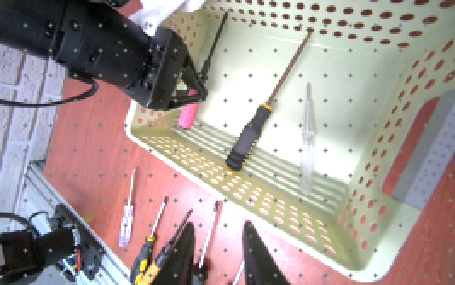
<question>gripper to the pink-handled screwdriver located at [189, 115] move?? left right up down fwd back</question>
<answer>5.1 cm left, 1.1 cm up and 17.2 cm forward to get there.</answer>
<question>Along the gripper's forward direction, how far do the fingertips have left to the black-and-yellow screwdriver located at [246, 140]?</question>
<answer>12.7 cm ahead.</answer>
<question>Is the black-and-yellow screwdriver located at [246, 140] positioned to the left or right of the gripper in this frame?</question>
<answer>For the black-and-yellow screwdriver located at [246, 140], it's right.</answer>
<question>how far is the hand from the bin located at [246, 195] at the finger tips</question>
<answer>I estimate 8.7 cm.</answer>
